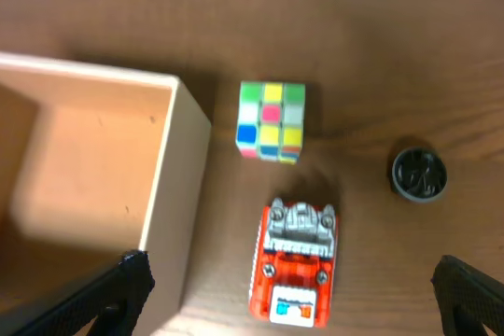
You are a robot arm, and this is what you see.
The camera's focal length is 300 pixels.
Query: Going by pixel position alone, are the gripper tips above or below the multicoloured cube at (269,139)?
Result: below
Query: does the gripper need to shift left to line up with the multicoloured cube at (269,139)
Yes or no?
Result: yes
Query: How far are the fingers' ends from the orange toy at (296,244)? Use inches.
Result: 5.3
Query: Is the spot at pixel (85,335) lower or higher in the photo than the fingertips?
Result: lower
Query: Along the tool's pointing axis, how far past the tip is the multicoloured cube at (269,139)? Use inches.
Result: 6.5
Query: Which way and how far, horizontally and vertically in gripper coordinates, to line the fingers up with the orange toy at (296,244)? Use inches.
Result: right: 0.2 and down: 3.0
